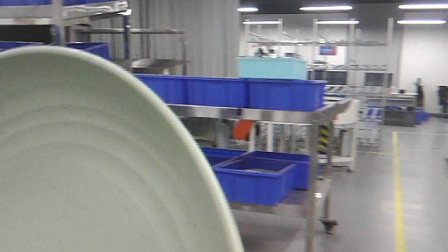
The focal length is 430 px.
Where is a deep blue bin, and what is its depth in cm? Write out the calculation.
Position in the image: (270, 94)
Endpoints: (249, 93), (323, 96)
Span in pixels = √((323 − 249)² + (96 − 93)²) = 74 px
Physical span ≈ 37.5 cm
Distance from the camera = focal length × physical span / span in pixels = 430 × 37.5 / 74 = 217.9 cm
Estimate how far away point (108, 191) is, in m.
0.170
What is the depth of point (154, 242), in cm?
16.1
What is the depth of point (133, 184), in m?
0.165
